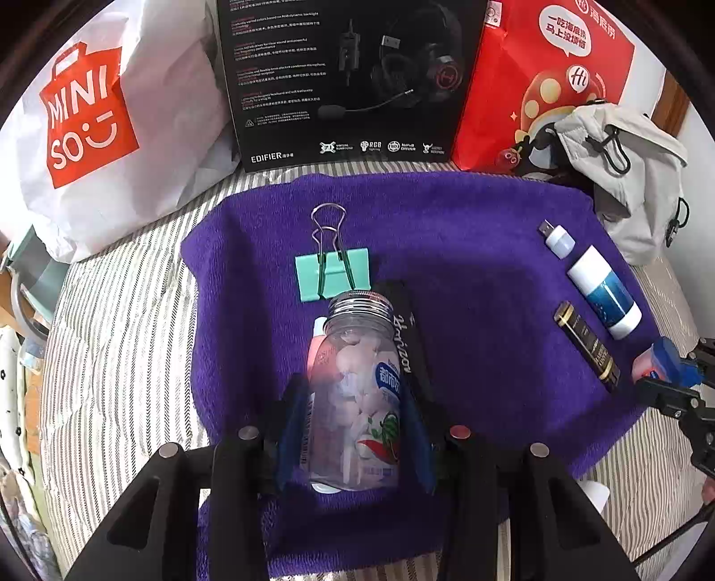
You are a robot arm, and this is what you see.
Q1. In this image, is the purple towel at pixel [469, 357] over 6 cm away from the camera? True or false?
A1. True

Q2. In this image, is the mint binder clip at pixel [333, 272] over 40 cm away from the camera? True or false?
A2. False

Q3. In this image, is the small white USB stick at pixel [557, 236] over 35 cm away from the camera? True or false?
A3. False

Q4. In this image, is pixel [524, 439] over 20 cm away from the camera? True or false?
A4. False

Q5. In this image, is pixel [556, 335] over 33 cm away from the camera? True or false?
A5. False

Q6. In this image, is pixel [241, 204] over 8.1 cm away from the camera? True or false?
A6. True

